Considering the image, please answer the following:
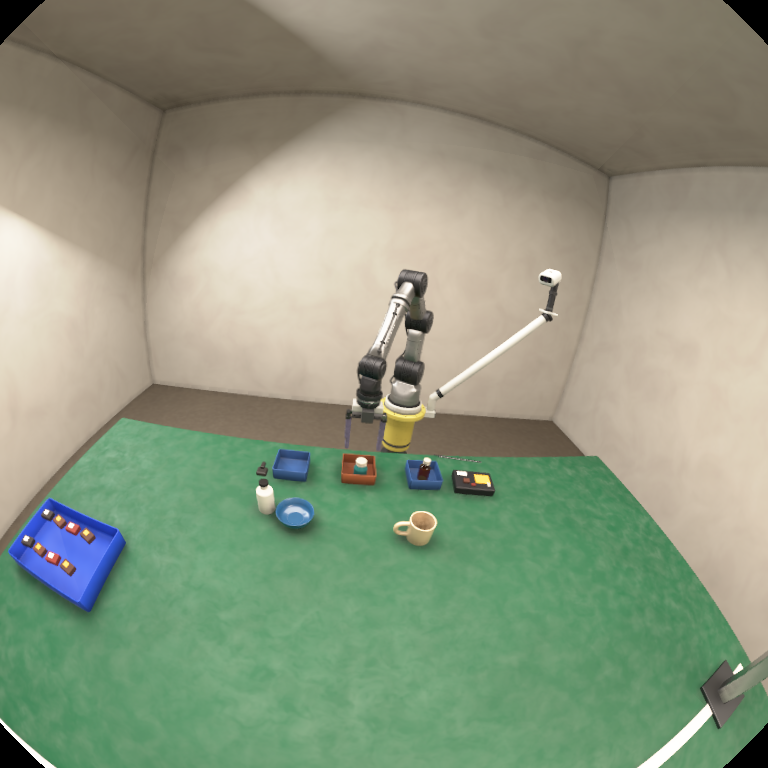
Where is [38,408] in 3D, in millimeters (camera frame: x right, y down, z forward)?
(-2310, 164, 1116)

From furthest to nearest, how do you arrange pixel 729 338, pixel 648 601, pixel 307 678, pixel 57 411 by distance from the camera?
pixel 57 411 > pixel 729 338 > pixel 648 601 > pixel 307 678

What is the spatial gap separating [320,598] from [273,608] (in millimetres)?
100

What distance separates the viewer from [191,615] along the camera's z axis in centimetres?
40.1

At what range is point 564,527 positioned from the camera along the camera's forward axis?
2.488 feet

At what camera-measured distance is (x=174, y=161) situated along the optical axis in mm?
1816

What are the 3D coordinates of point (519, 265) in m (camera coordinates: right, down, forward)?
(1.233, -1.078, 2.483)

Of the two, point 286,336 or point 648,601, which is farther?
point 286,336

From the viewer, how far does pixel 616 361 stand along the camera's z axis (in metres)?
2.276

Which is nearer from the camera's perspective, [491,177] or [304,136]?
[304,136]

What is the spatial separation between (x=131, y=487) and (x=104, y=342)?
6.923 ft

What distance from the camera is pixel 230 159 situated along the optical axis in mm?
1909

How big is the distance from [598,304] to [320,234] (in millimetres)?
2727

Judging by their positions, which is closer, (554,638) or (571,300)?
(554,638)

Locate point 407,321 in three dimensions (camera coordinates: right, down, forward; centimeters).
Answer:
(7.8, -20.9, 101.4)

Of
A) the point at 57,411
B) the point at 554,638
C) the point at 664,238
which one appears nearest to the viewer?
the point at 554,638

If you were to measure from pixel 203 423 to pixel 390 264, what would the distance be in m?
2.048

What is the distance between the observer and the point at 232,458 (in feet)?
2.852

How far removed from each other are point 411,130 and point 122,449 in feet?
9.275

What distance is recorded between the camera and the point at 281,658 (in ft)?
1.239

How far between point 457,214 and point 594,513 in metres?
2.373

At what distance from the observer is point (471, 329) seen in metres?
2.711

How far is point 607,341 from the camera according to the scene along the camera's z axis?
7.885ft
